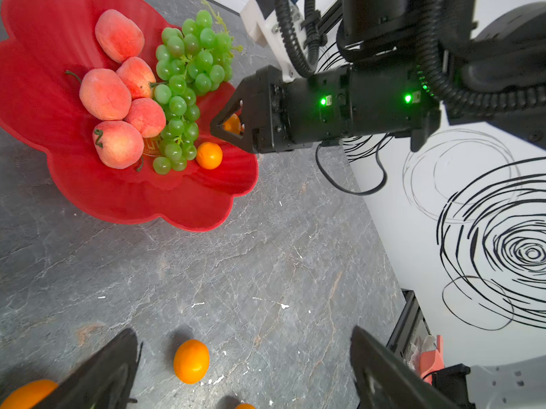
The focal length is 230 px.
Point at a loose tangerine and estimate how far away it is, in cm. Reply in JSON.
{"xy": [190, 361], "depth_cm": 20.2}
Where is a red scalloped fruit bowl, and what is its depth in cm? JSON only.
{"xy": [140, 198], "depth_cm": 22.3}
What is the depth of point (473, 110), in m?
0.134
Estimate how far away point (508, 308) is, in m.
0.502
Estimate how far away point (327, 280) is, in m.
0.403
